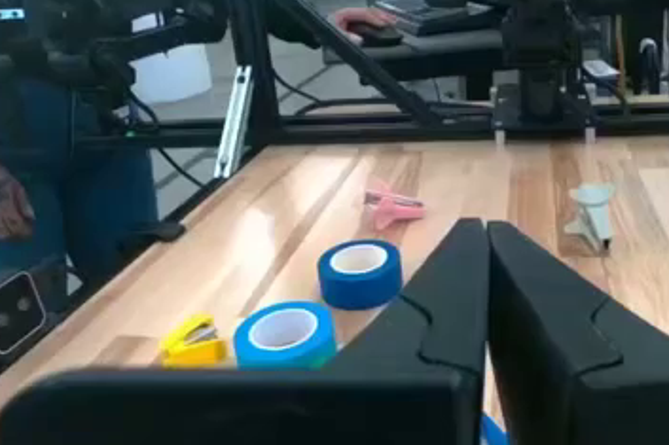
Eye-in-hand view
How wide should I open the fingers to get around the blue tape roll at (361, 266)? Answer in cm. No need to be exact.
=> 6 centimetres
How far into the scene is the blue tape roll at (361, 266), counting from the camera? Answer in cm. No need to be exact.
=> 47 centimetres
